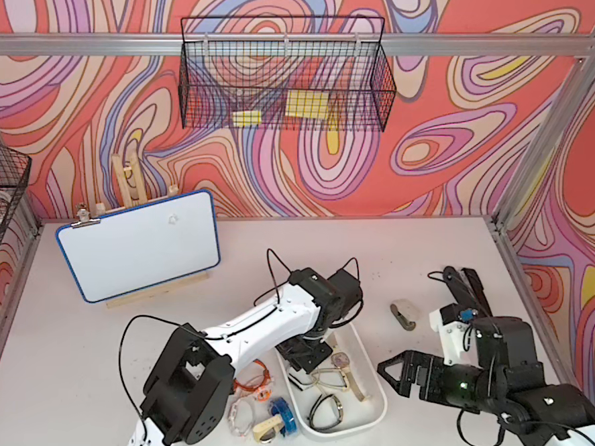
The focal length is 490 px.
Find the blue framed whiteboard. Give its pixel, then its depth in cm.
(133, 248), 91.3 cm
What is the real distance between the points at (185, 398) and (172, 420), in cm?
3.6
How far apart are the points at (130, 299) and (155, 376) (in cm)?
45.1
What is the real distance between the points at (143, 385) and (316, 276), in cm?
29.3
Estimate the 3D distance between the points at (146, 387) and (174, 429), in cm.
6.5
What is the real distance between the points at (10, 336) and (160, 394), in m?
0.563
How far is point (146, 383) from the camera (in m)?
0.625
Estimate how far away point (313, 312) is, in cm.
68.4
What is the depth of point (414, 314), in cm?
102.1
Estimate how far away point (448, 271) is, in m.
1.088
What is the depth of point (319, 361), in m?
0.849
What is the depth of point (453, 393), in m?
0.675
